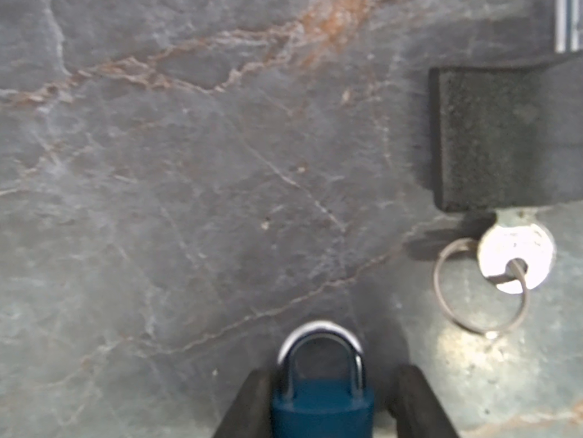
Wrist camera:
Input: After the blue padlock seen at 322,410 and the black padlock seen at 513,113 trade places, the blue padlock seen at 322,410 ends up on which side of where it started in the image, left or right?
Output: right
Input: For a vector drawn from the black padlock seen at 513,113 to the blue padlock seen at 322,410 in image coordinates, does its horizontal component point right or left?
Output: left
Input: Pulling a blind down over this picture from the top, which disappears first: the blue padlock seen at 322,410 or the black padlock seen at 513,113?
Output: the black padlock
